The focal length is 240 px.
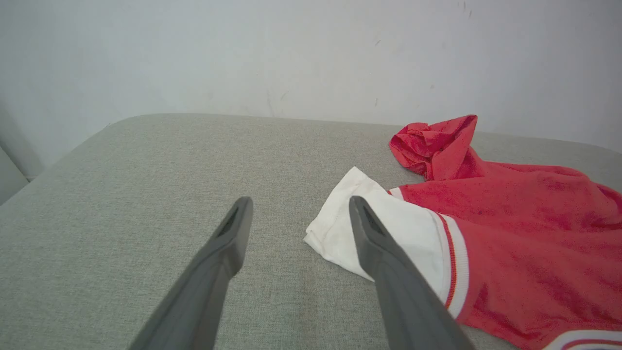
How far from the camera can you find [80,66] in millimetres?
547

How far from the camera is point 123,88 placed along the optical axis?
583 millimetres

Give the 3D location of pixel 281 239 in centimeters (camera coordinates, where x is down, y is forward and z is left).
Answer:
(4.9, 22.0, 2.7)

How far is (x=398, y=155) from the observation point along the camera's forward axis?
342 mm

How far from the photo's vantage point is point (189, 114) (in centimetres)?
44.7

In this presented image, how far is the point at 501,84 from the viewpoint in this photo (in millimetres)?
567

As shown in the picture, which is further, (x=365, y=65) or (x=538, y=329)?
(x=365, y=65)

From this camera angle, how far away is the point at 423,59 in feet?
1.764

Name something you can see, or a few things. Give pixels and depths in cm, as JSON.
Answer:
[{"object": "pale wall", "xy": [291, 53], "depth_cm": 53.4}]

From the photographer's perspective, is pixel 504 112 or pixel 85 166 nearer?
pixel 85 166

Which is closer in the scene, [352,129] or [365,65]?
[352,129]

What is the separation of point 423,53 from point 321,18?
24.0 cm

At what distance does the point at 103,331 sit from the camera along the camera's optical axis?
0.162 metres

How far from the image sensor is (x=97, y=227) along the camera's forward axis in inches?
8.84

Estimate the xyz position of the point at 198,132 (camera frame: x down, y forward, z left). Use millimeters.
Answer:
(-87, 381, 182)

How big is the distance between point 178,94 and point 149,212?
47.1cm

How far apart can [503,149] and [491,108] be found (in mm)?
290

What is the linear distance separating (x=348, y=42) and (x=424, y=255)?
0.504 meters
